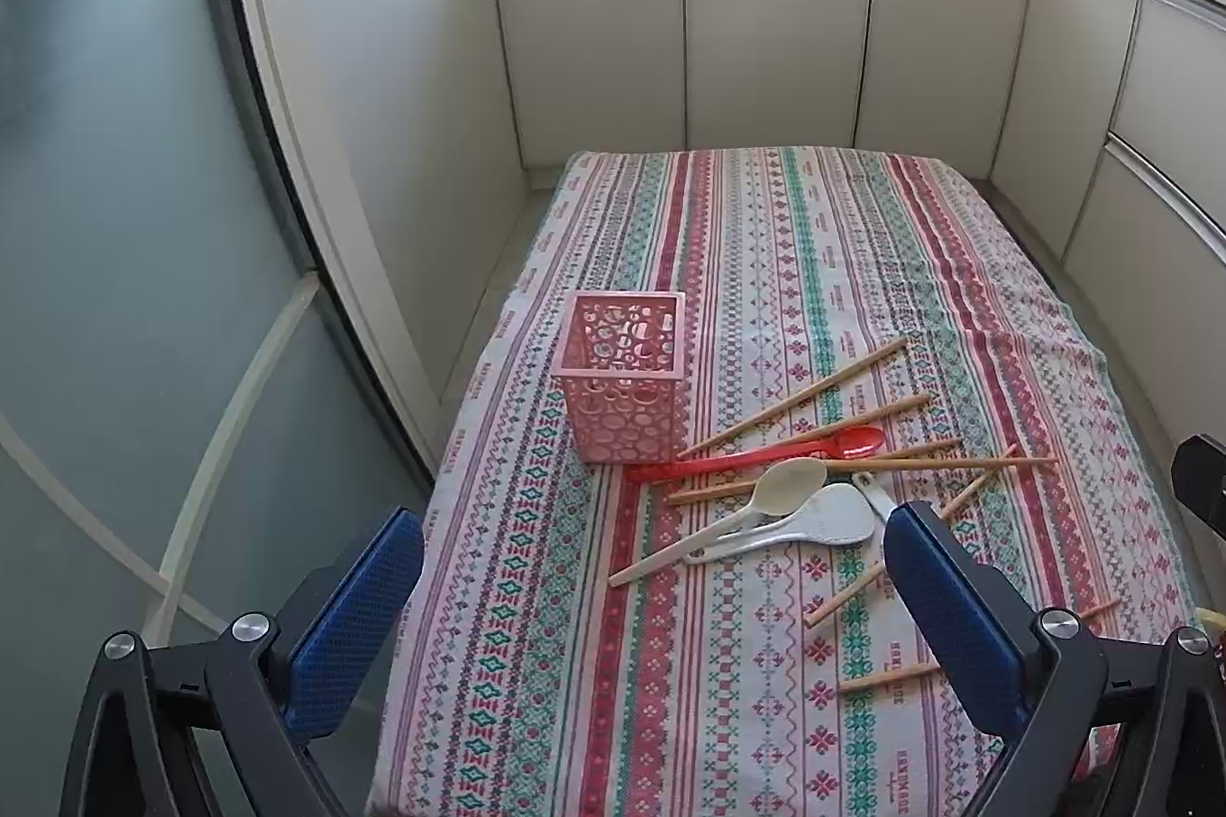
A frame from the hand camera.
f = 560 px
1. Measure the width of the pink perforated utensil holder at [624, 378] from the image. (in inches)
2.9 in
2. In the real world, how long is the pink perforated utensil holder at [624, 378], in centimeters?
11.9 cm
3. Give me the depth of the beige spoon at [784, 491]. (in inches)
14.4 in
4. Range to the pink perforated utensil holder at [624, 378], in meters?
0.322 m
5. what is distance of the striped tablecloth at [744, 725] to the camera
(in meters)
0.260 m
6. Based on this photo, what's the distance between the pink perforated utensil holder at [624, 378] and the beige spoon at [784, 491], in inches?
5.5 in
